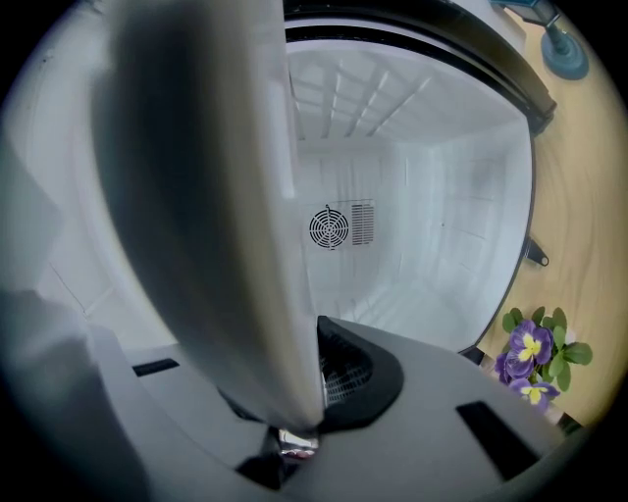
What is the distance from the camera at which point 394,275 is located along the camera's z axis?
0.35m

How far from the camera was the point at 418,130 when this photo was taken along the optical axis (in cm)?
18.1

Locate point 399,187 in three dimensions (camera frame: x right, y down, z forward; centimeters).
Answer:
(18.0, -12.9, 27.6)

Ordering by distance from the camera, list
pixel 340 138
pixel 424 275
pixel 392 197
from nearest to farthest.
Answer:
pixel 340 138 < pixel 392 197 < pixel 424 275

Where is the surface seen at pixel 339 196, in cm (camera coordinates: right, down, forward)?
(4.9, -10.4, 28.5)

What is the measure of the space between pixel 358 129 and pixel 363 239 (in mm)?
215

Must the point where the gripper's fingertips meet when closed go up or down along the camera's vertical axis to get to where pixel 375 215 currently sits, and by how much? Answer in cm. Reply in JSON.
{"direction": "up", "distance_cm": 12.4}

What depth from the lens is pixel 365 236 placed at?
316 mm

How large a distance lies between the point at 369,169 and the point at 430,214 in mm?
179

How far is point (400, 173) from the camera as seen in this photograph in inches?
10.41

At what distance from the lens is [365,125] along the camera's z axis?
0.19 metres

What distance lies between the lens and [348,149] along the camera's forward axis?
248 millimetres

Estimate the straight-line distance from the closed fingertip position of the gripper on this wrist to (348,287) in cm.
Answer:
28.0

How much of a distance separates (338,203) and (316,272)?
0.16 m

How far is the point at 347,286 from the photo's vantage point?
1.196ft

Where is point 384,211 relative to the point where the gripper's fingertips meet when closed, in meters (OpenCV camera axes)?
(0.156, -0.133, 0.189)

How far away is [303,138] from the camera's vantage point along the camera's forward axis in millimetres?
220

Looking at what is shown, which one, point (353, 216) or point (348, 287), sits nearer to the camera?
point (353, 216)

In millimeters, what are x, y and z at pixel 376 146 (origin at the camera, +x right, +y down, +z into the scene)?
(121, -200, 245)

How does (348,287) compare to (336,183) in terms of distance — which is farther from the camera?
(348,287)

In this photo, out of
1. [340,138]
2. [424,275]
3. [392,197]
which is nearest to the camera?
[340,138]

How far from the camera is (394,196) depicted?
0.28 meters

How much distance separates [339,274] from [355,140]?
0.944 feet

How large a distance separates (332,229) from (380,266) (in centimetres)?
15.2

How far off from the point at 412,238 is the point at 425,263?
0.274ft

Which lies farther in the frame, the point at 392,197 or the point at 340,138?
the point at 392,197
